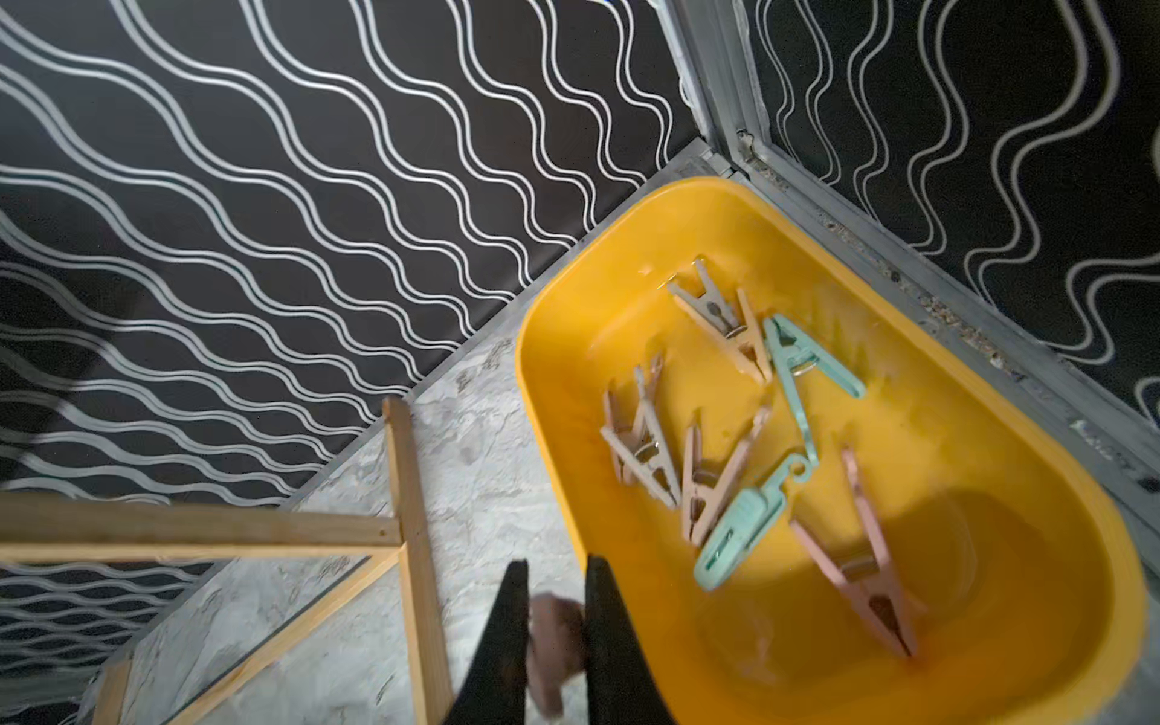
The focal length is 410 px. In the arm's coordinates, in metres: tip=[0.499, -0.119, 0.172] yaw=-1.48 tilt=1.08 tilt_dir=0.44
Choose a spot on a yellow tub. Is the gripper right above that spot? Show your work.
Yellow tub: at (552, 314)
Going straight down, the gripper lands at: (725, 595)
Gap right in the picture ≈ -0.073 m
Gap up in the picture ≈ 0.154 m
Picture right, in the arm's axes = (cos(yaw), sin(yaw)) = (cos(-1.48), sin(-1.48)) = (0.091, -0.996)
Picture up, in the arm's axes = (-sin(yaw), cos(yaw)) = (0.996, 0.091)
Move = gap right × picture right + gap up × picture up = -0.073 × (0.091, -0.996) + 0.154 × (0.996, 0.091) = (0.147, 0.087) m
New position = tip + move = (0.499, -0.119) + (0.147, 0.087) = (0.646, -0.032) m
Distance to move = √(0.147² + 0.087²) = 0.171 m
Lined up (within 0.02 m)? 0.171 ≥ 0.02, so no
